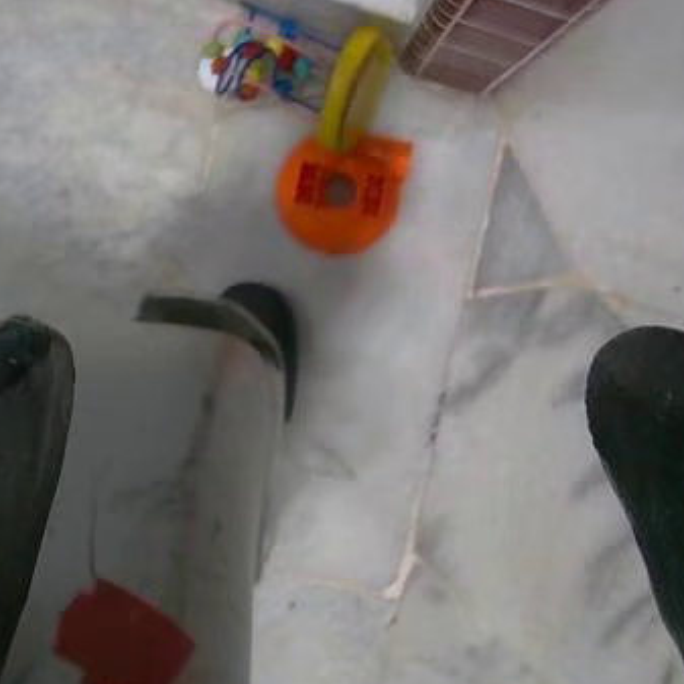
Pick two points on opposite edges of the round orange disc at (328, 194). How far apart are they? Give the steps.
Actual size ≈ 9.0 cm
Edges: (277, 194), (400, 194)
Size in pixels = 400 − 277 = 123 px
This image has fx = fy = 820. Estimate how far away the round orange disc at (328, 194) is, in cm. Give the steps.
Distance = focal length × actual size / size in pixels = 820 × 9.0 / 123 = 60.0 cm
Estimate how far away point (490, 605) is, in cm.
63.5
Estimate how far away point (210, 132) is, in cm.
61.0
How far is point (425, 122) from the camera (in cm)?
60.2
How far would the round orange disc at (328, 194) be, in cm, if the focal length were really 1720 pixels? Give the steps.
Distance = focal length × actual size / size in pixels = 1720 × 9.0 / 123 = 125.9 cm
